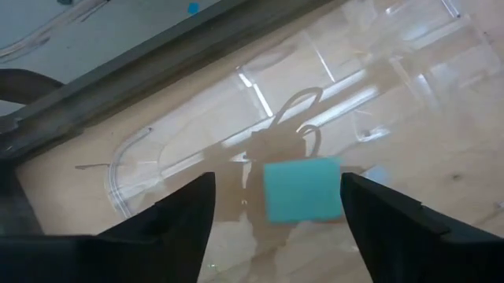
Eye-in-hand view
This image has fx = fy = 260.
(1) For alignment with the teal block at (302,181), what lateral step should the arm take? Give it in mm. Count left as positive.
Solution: -13
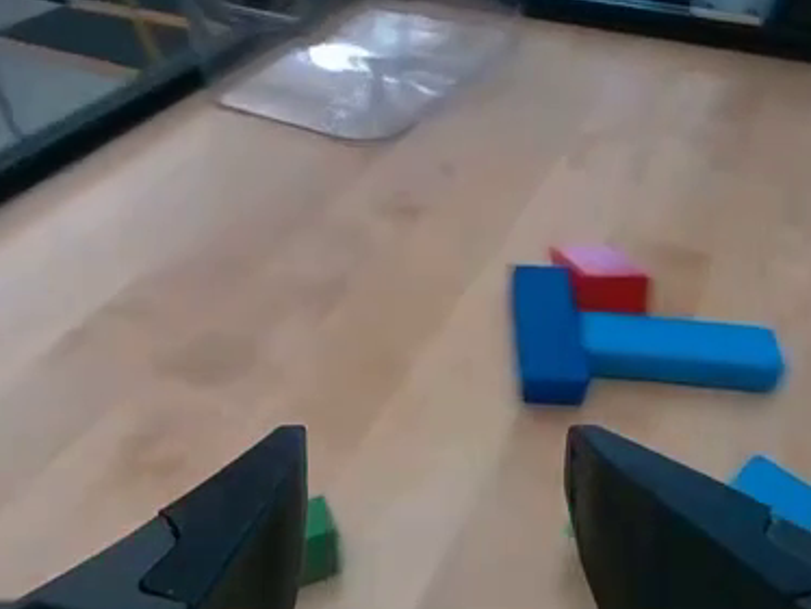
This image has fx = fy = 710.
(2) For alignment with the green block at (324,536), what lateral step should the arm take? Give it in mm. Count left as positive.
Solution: 22
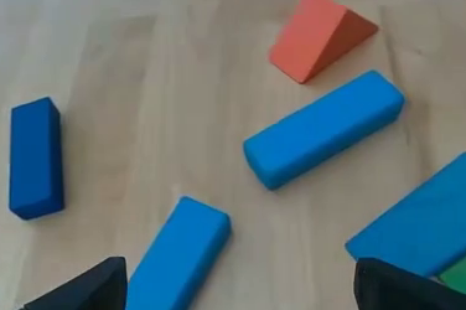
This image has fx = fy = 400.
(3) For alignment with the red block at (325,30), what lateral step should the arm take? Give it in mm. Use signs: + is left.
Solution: -53
